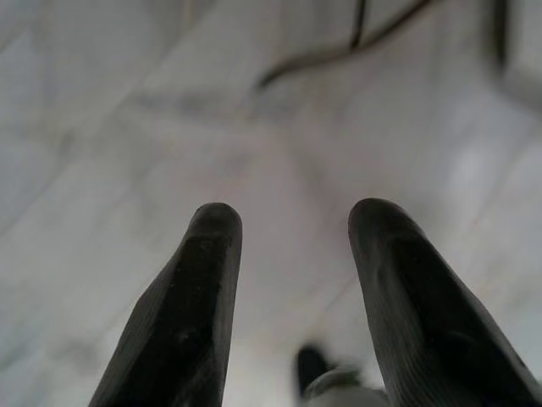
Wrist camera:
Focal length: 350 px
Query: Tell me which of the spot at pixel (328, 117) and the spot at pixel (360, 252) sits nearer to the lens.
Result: the spot at pixel (360, 252)
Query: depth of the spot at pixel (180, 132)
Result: around 808mm
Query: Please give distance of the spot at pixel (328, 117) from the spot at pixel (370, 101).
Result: around 111mm
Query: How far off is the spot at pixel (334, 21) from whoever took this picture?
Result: around 852mm
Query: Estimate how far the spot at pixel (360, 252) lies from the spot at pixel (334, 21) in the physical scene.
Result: around 897mm
